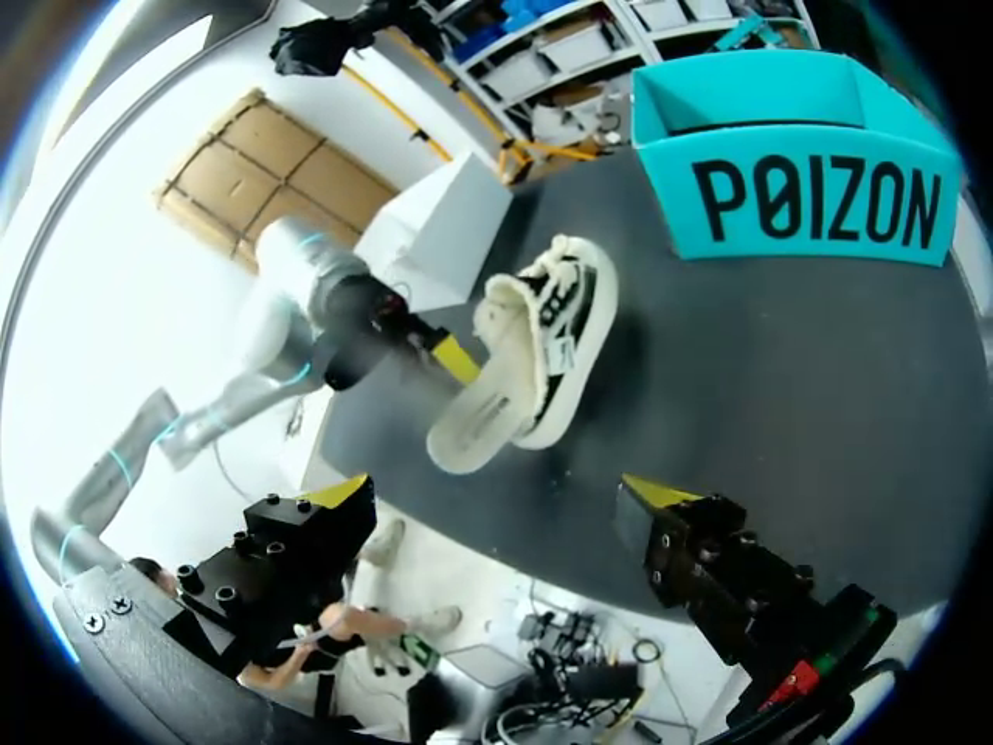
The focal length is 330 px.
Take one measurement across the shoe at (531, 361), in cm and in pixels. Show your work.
Physical size ≈ 11.8 cm
Opposite edges: (480, 341), (585, 383)
Size in the image = √((585 - 480)² + (383 - 341)²) = 113 px
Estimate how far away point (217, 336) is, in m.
1.094
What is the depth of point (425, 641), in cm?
106.1
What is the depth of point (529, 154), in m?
2.142
